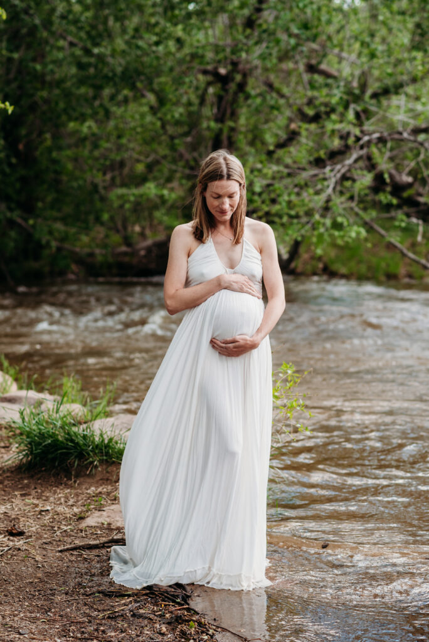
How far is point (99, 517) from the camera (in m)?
4.551
